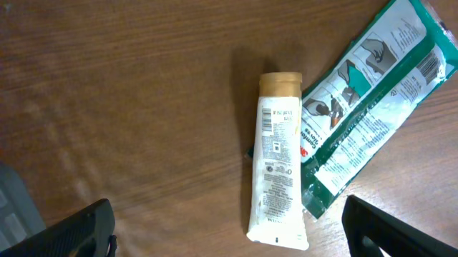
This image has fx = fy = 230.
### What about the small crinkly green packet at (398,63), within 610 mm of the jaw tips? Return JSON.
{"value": true}

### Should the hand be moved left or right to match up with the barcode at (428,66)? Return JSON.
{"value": "right"}

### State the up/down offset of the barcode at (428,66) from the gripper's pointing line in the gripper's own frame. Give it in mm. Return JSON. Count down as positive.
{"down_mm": -12}

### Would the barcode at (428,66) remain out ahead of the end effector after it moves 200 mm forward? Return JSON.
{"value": true}

